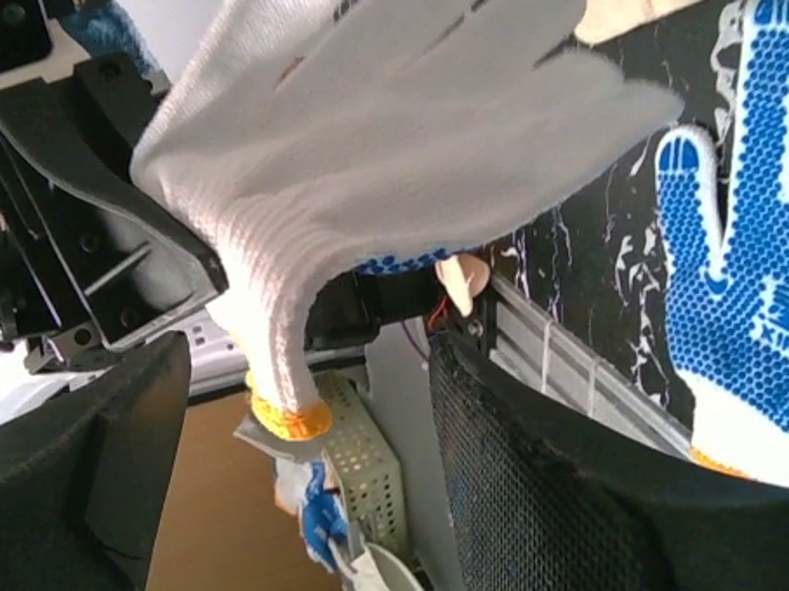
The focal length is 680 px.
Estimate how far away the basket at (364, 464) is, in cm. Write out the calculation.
True size ≈ 7.8 cm
Opposite edges: (336, 477), (393, 454)
Size in pixels = √((393 - 336)² + (477 - 454)²) = 61 px
Distance = focal length × true size / size in pixels = 680 × 7.8 / 61 = 87.0 cm
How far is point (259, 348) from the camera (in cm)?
16.1
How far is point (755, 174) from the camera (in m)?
0.261
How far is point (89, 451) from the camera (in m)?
0.083
